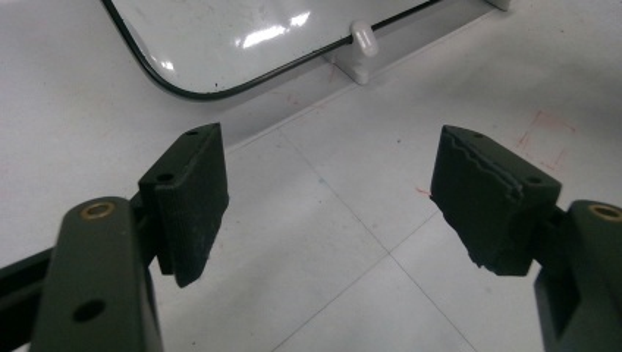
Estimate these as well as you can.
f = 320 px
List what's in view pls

Two gripper fingers, a glossy dark-edged panel, a small clip-like piece and a pale surface with thin lines and scribbles.

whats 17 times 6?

17 times 6 is 102.

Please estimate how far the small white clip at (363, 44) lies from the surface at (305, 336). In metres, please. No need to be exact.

approximately 0.16 m

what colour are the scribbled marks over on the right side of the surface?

Red or pinkish red

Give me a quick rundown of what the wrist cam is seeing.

The gripper is open over a pale, marked-up surface with nothing between its fingers. A glossy panel with a dark rim and a rounded corner is at the top, with a small clip-like piece on its edge. Thin crossing lines and a few faint scribbles show on the surface.

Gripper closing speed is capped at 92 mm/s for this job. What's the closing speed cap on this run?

92 mm/s

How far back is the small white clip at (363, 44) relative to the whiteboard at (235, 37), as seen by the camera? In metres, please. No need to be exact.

approximately 0.03 m

